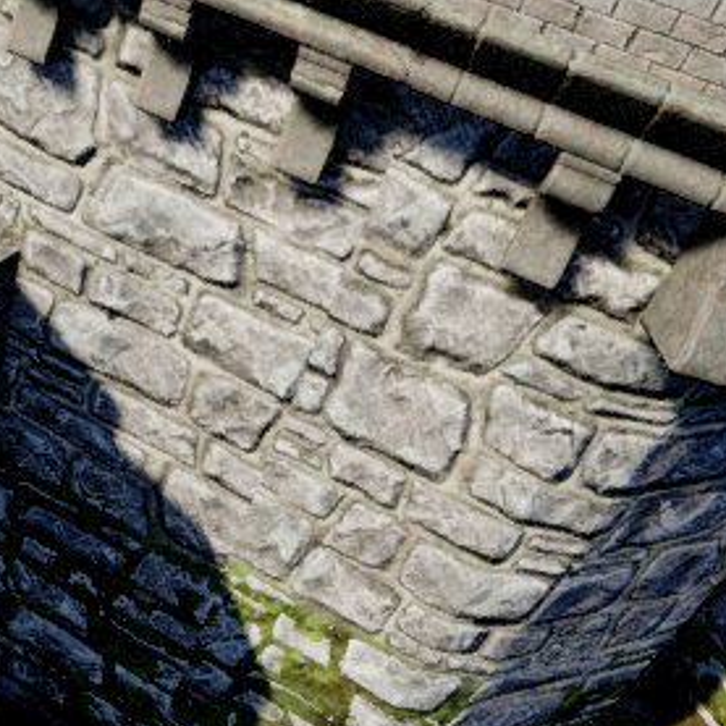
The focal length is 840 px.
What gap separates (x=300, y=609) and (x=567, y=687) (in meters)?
2.67

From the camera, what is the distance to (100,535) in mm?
7511

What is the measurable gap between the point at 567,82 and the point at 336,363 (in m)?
2.52

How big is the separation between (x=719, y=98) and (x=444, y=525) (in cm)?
347

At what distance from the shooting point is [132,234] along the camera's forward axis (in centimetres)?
581

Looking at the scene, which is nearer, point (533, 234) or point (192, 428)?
point (533, 234)

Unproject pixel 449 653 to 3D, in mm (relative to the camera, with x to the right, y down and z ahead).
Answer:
(600, 2187, 7026)

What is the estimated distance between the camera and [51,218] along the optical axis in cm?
594

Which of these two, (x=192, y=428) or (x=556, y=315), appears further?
(x=192, y=428)

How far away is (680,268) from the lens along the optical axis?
4888 mm

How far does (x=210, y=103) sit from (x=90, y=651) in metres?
5.78

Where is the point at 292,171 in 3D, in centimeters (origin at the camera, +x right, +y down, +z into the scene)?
(-45, -118, 502)

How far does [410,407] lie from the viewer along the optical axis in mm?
5915

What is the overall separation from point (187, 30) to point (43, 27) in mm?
1178

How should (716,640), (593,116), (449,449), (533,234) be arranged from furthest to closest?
(716,640) → (449,449) → (533,234) → (593,116)

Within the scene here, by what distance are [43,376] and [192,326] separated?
1.61 m

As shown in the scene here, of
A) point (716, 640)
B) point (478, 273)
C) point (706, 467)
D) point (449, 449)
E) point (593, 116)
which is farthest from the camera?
point (716, 640)

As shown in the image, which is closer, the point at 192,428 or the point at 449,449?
the point at 449,449

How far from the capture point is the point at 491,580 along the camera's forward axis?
256 inches

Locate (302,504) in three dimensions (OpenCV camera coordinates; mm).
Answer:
(-503, 1046, 6632)

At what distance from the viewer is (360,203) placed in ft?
17.2

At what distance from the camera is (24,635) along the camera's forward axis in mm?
8607

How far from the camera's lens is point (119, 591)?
7802mm
